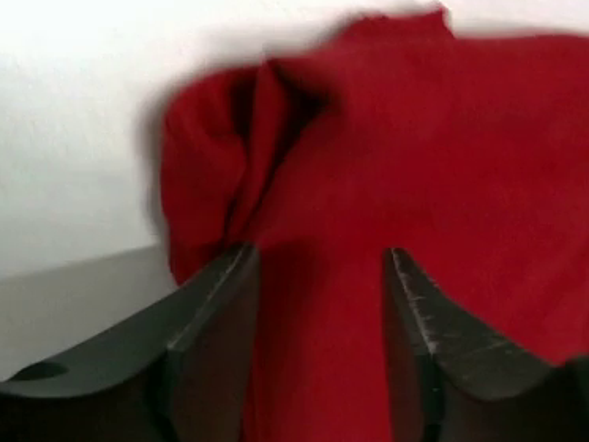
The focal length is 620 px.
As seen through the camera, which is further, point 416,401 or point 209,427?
point 209,427

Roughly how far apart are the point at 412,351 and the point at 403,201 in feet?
0.369

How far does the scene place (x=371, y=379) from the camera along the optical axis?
0.670 feet

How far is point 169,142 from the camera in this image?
14.2 centimetres

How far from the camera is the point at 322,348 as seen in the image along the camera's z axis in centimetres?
18.4

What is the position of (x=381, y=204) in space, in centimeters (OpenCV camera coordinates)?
(2.6, -0.5, 18.6)

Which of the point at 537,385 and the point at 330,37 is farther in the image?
the point at 330,37

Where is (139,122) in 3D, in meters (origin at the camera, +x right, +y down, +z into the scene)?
(-0.034, -0.022, 0.140)

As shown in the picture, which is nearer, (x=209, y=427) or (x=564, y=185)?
(x=209, y=427)

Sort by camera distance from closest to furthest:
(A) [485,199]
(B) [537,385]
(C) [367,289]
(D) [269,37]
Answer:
(B) [537,385]
(D) [269,37]
(C) [367,289]
(A) [485,199]

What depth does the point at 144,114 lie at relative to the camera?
14.0 cm

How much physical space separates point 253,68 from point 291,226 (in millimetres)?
42

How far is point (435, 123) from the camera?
18.7 cm

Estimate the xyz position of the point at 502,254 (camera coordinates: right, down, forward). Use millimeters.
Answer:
(83, 13, 243)

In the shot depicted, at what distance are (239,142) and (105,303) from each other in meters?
0.049

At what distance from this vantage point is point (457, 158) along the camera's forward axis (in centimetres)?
20.5

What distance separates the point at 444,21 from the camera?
19.3 cm

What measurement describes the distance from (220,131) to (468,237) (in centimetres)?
11.5

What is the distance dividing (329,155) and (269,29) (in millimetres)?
36

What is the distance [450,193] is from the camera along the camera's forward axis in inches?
8.22

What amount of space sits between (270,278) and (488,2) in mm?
125

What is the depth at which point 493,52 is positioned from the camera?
0.203 m

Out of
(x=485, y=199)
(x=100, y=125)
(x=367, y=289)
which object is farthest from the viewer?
(x=485, y=199)
